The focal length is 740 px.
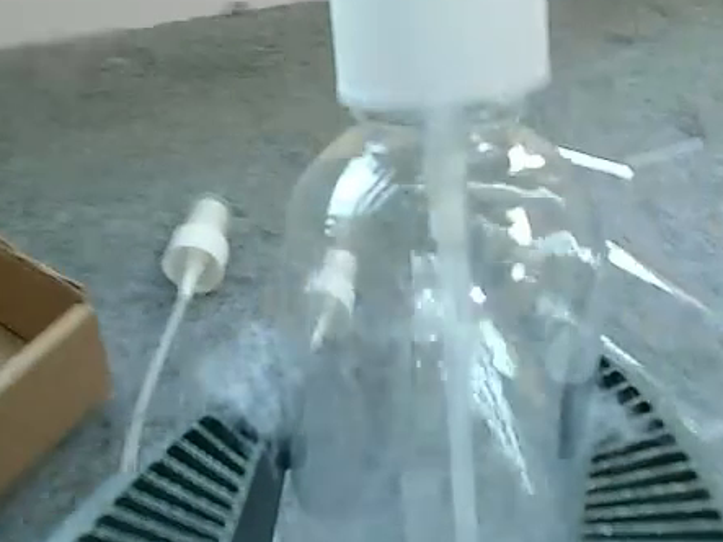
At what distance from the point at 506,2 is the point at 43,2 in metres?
0.41

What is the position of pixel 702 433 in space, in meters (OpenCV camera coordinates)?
(0.116, 0.055, 0.258)

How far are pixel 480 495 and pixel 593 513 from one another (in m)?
0.01

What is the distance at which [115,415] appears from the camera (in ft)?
0.80

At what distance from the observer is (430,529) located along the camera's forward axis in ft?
0.32

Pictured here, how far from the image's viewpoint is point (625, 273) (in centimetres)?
31.6

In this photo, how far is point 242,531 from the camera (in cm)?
9.8

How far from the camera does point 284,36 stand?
452mm

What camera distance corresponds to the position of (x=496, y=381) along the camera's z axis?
93 mm

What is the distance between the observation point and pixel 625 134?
401 millimetres

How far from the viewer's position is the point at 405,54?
7.6cm

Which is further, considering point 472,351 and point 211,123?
point 211,123

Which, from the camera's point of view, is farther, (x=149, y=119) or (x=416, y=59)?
(x=149, y=119)

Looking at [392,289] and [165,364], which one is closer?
[392,289]

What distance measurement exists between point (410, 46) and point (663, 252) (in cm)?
28.5

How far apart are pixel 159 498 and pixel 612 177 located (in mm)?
323

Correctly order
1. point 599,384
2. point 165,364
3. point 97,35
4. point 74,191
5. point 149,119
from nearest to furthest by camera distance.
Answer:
point 599,384 < point 165,364 < point 74,191 < point 149,119 < point 97,35

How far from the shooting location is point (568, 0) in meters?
0.53

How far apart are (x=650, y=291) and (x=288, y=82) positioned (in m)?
0.22

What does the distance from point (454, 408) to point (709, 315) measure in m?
0.25

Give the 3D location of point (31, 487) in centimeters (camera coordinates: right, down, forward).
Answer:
(-10.0, 6.5, 22.1)

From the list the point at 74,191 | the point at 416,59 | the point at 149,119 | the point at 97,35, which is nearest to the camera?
the point at 416,59

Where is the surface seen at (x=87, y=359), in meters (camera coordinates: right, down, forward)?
(-0.085, 0.028, 0.226)
